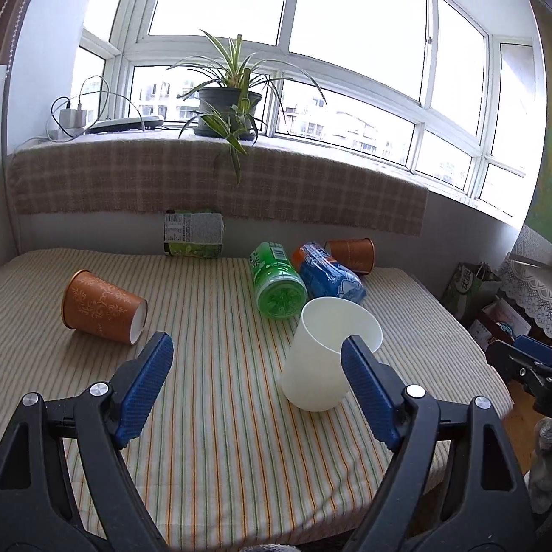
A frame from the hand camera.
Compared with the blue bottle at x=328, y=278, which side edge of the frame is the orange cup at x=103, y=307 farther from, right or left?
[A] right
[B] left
A
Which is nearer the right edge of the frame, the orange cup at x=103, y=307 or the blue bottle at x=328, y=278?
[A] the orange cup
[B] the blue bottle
B
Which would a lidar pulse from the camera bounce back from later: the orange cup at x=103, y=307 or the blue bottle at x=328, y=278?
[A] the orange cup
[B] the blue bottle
B
